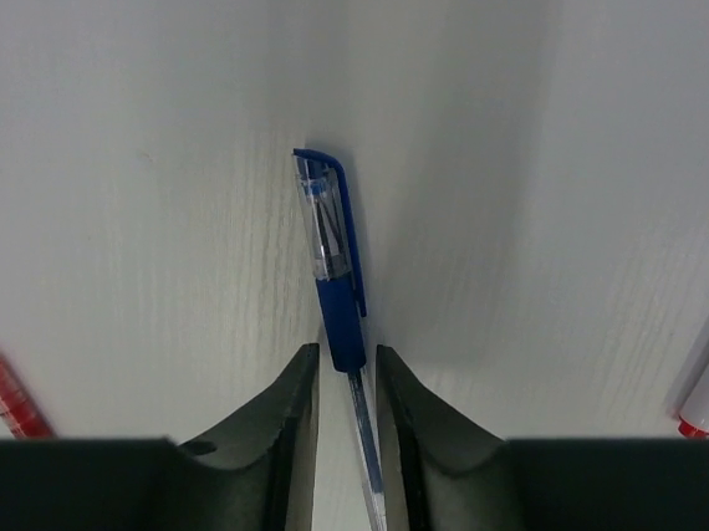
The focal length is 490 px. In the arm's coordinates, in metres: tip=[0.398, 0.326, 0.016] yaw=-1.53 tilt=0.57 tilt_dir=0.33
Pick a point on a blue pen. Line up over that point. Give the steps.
Blue pen: pixel (319, 172)
Where the gripper would land: (347, 356)
Error right in the picture ≈ -0.007 m
Error up in the picture ≈ 0.054 m
Picture right, in the arm's axes = (cos(yaw), sin(yaw)) = (cos(-1.53), sin(-1.53)) = (0.041, -0.999)
Picture up, in the arm's axes = (-sin(yaw), cos(yaw)) = (0.999, 0.041)
Move = error right · picture right + error up · picture up = -0.007 · (0.041, -0.999) + 0.054 · (0.999, 0.041) = (0.054, 0.009) m
Goal = tip + move = (0.398, 0.326) + (0.054, 0.009) = (0.452, 0.335) m
Distance to move = √(0.054² + 0.009²) = 0.055 m
Lined up already (within 0.02 m)? 0.055 ≥ 0.02, so no
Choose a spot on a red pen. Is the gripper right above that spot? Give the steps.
Red pen: pixel (15, 406)
Where the gripper would land: (347, 356)
Error right in the picture ≈ -0.127 m
Error up in the picture ≈ -0.031 m
Picture right, in the arm's axes = (cos(yaw), sin(yaw)) = (cos(-1.53), sin(-1.53)) = (0.041, -0.999)
Picture up, in the arm's axes = (-sin(yaw), cos(yaw)) = (0.999, 0.041)
Move = error right · picture right + error up · picture up = -0.127 · (0.041, -0.999) + (-0.031) · (0.999, 0.041) = (-0.036, 0.126) m
Goal = tip + move = (0.398, 0.326) + (-0.036, 0.126) = (0.362, 0.452) m
Distance to move = √((-0.036)² + 0.126²) = 0.131 m
Lined up (within 0.02 m)? 0.131 ≥ 0.02, so no
